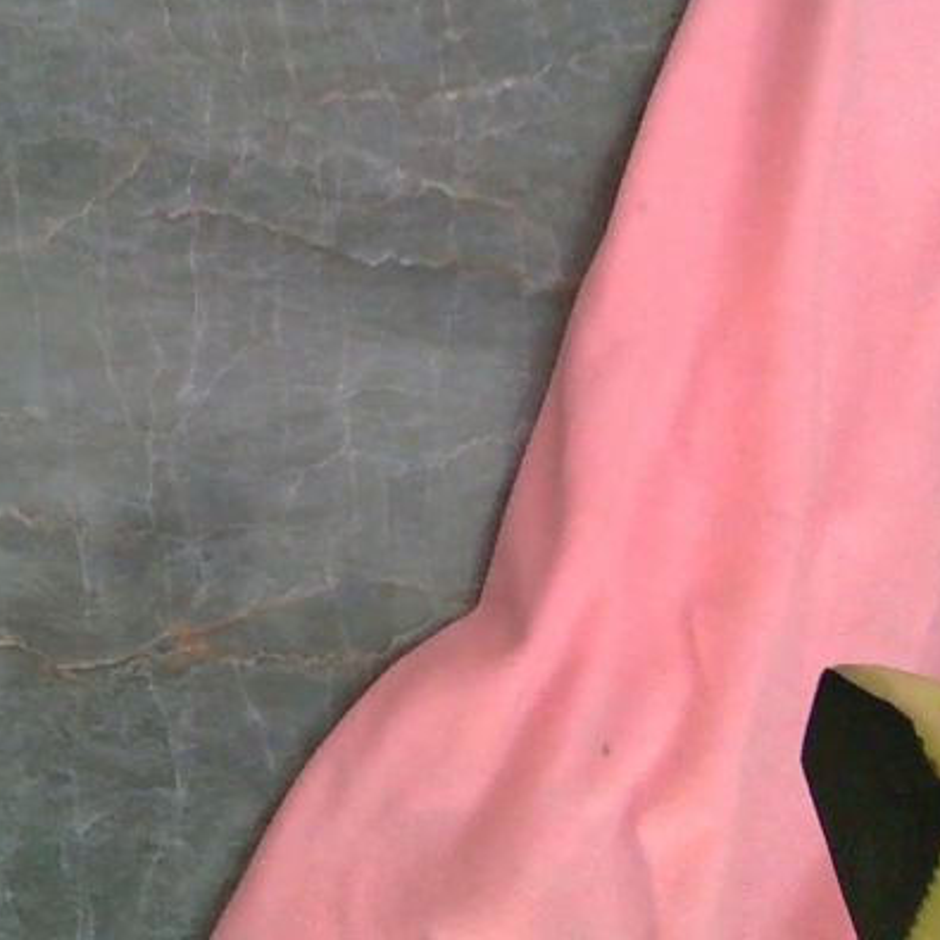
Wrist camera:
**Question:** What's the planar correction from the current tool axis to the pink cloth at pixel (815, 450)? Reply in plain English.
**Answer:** You'd move 0.119 metres right and 0.048 metres down.

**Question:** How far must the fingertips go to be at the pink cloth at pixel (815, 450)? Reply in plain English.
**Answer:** roughly 0.186 metres

